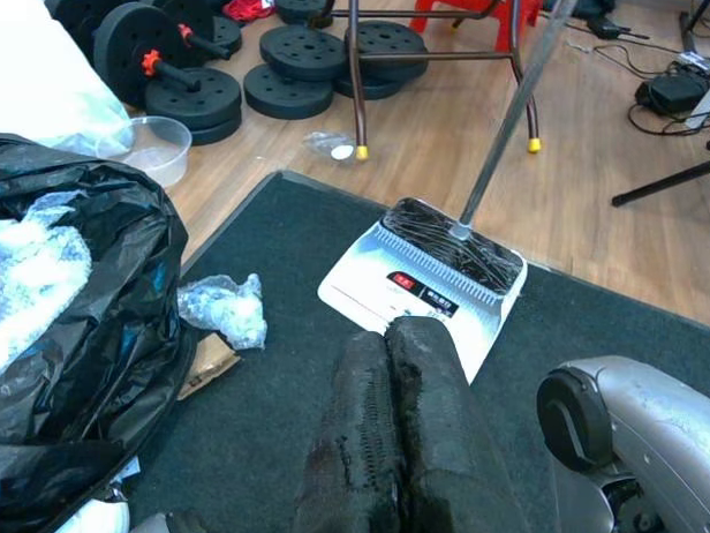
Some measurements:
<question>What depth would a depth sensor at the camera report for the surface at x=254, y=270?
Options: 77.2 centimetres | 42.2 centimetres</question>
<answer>77.2 centimetres</answer>
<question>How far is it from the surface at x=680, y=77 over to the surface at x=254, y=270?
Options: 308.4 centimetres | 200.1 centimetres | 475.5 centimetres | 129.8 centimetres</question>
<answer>129.8 centimetres</answer>
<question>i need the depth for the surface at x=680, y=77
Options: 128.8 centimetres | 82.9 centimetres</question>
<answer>128.8 centimetres</answer>
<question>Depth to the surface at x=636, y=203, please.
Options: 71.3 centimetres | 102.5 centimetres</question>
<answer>102.5 centimetres</answer>
